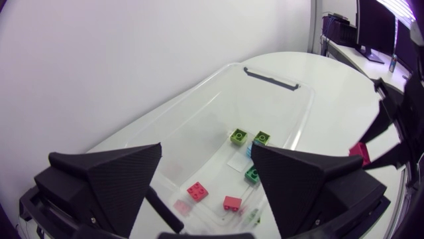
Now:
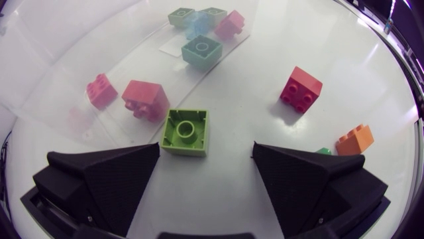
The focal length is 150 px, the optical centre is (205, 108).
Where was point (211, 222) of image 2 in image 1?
out of view
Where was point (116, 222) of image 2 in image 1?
on the gripper
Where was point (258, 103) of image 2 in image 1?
hidden
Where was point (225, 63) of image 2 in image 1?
hidden
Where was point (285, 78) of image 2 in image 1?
hidden
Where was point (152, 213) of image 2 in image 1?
out of view
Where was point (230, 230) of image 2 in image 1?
out of view
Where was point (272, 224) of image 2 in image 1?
out of view
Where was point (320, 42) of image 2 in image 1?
[323, 144]
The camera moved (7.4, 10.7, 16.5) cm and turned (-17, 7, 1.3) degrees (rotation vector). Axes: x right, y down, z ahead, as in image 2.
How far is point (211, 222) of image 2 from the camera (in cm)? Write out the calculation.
Same point in image 1: out of view, so can't triangulate
Depth ≈ 8.9 cm
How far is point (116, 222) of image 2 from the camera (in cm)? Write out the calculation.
Same point in image 1: it moves with the camera, so can't triangulate
Depth ≈ 4.5 cm
